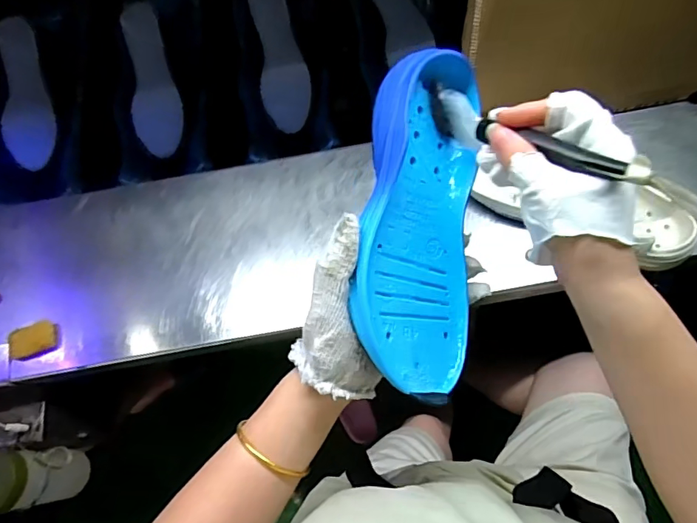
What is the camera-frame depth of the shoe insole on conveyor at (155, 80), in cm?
70.0
